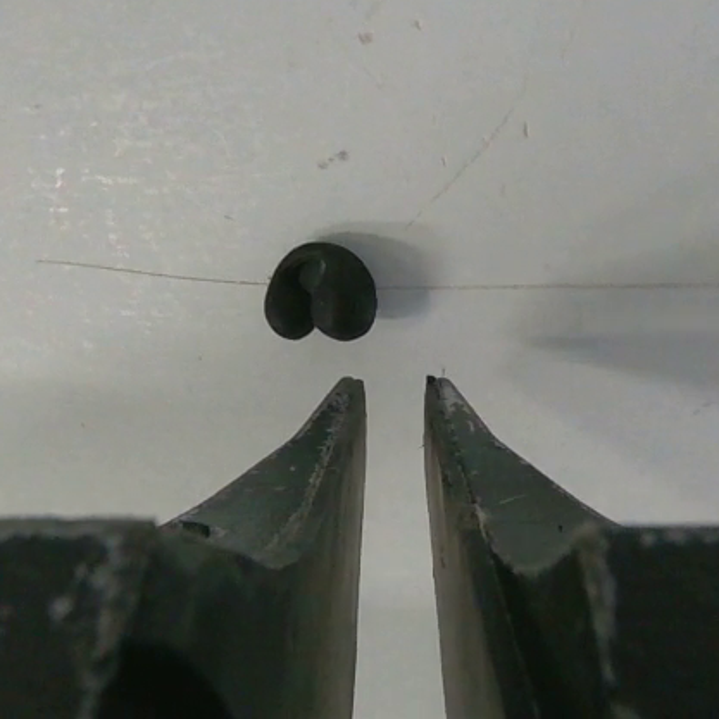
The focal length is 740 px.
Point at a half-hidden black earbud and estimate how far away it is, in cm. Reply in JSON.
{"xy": [321, 297], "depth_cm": 16.6}
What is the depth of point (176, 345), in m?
0.196
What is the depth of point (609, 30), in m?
0.136
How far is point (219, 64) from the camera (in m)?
0.162
